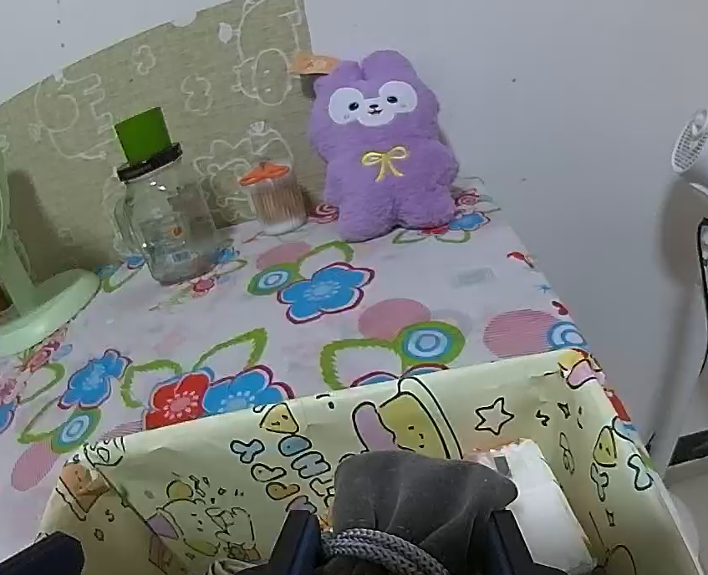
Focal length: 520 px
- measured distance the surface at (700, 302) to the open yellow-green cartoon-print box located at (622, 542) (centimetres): 59
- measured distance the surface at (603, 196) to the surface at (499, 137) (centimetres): 17
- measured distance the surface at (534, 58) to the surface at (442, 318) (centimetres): 40
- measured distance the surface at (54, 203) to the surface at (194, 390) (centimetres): 46
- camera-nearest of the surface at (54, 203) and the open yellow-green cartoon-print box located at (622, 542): open yellow-green cartoon-print box located at (622, 542)
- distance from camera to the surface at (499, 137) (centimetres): 62
